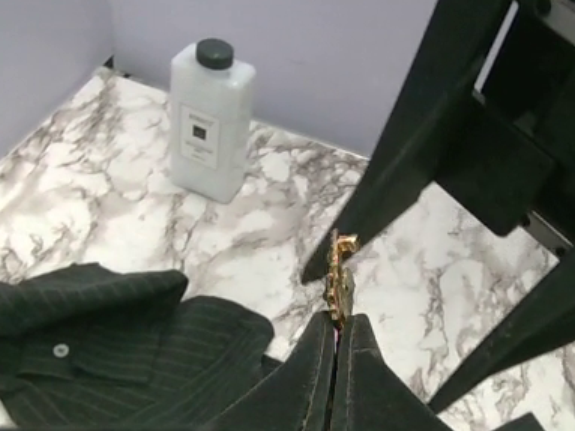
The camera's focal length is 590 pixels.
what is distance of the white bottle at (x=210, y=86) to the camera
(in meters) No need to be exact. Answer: 0.57 m
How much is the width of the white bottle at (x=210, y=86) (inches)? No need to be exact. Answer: 3 in
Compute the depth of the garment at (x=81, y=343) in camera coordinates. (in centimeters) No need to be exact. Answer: 51 cm
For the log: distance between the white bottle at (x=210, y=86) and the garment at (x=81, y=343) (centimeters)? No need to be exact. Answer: 26 cm
